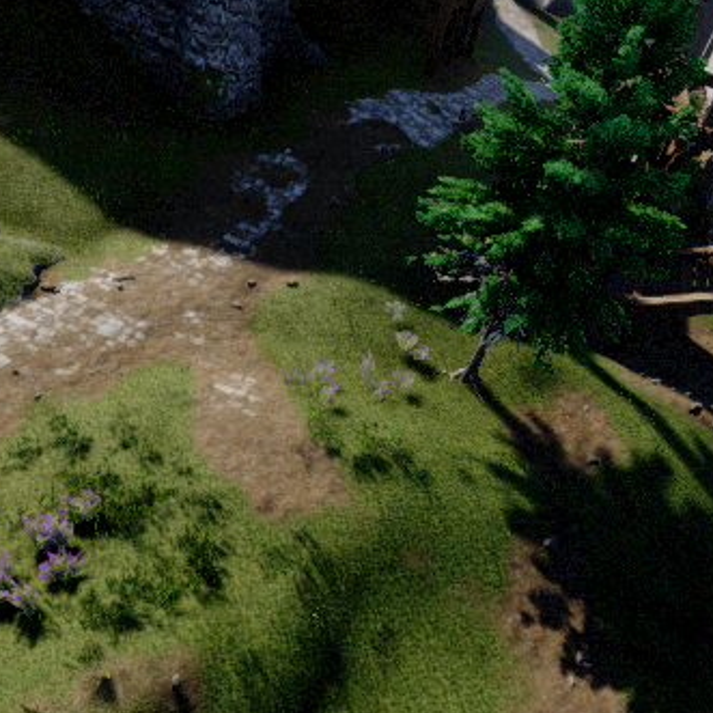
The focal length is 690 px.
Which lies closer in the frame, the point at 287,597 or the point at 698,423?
the point at 287,597

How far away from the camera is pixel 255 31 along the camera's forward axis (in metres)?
24.0

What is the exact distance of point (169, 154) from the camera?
75.6ft

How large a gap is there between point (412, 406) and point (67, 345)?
8479 mm

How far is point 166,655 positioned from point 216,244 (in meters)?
13.0

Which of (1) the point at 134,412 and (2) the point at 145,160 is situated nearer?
(1) the point at 134,412

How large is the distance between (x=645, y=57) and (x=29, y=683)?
1439cm

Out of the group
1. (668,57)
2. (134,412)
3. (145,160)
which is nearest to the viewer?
(668,57)

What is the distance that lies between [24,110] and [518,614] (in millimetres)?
21016

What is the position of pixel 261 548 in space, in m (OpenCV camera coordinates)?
(-1.73, 3.63, 12.88)

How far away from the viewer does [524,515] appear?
14.8 m

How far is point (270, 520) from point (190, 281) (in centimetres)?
866

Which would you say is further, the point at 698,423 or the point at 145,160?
the point at 145,160

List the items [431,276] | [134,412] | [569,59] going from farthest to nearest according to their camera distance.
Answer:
[431,276], [134,412], [569,59]

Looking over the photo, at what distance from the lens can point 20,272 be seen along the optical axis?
60.9 ft

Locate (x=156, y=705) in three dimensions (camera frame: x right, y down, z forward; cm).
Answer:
(-292, 518, 1011)

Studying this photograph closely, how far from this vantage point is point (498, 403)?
17773 millimetres

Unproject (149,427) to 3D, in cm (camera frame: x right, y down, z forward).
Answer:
(-435, 158, 1506)

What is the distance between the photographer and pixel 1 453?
1453cm

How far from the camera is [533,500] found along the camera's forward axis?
15.1 meters

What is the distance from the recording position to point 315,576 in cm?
1277

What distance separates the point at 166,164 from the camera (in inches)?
896

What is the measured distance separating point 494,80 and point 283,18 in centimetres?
1164
